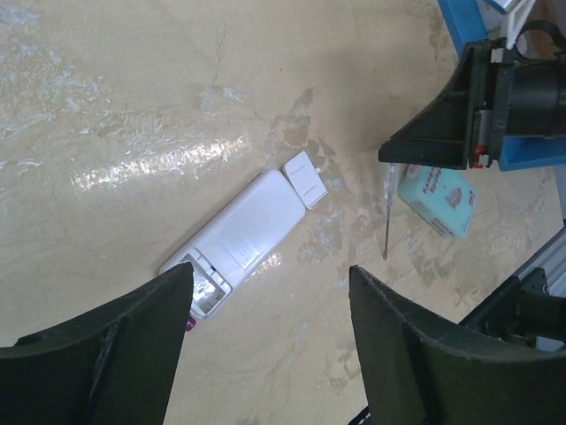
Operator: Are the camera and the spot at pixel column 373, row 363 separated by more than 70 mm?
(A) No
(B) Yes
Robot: (B)
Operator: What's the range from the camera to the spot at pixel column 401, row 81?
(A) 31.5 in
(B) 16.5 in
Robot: (B)
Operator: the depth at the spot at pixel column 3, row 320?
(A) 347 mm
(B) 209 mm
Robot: (B)
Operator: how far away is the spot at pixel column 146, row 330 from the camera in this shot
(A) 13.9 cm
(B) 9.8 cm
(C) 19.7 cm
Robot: (B)
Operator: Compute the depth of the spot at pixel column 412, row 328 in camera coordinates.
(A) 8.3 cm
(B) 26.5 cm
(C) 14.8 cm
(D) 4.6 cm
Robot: (A)
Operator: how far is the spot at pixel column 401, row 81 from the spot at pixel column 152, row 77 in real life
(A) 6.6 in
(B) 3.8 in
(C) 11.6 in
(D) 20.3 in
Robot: (C)
